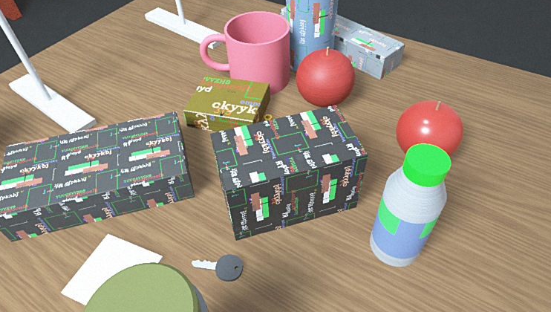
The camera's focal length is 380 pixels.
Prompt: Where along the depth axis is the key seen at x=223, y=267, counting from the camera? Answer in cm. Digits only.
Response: 34.5

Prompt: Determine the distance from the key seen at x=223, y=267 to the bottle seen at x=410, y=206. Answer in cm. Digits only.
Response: 17.1

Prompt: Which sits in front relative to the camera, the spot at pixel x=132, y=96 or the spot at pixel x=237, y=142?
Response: spot at pixel x=237, y=142

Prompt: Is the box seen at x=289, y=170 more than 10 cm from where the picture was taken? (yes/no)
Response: yes

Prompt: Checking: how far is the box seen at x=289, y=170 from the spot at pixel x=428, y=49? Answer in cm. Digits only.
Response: 37.7

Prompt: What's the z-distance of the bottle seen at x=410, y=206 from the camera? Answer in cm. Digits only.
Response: 28.3

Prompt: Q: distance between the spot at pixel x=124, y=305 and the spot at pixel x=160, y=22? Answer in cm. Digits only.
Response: 54.7

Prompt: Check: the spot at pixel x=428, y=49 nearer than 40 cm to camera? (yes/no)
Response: no

